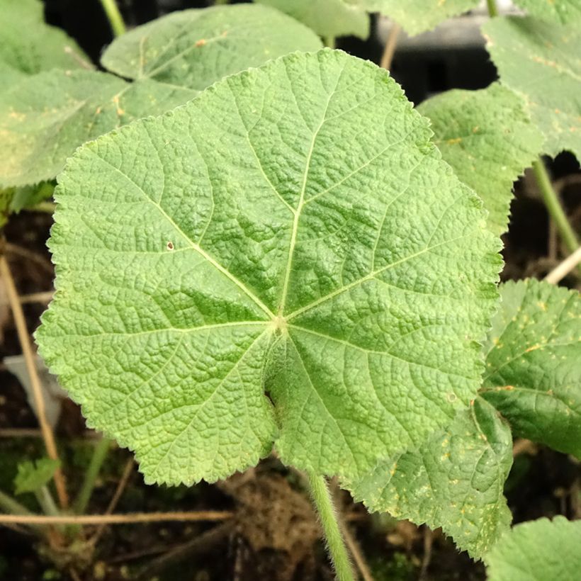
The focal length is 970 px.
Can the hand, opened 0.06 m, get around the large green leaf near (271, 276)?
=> No
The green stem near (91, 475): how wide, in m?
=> 0.005 m
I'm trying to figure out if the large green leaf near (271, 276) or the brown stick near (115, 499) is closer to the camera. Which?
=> The large green leaf
